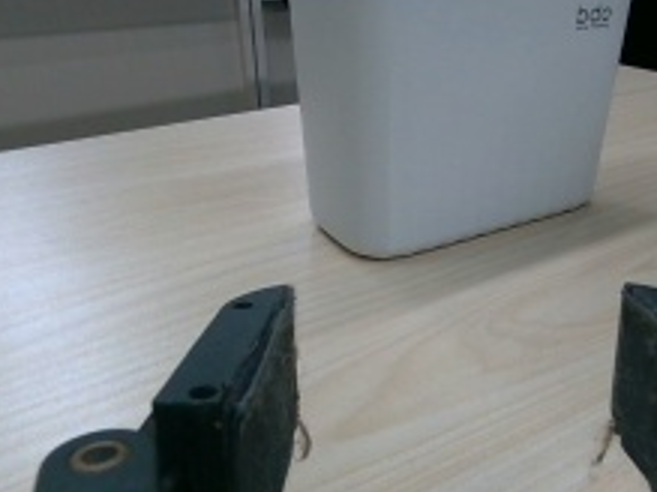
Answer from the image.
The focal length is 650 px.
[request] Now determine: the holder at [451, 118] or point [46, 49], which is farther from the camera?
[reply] point [46, 49]
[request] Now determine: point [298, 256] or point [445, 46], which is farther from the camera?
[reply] point [298, 256]
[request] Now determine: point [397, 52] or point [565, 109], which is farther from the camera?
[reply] point [565, 109]
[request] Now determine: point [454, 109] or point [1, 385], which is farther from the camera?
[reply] point [454, 109]
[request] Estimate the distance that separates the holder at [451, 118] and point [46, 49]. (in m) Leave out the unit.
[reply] 1.402
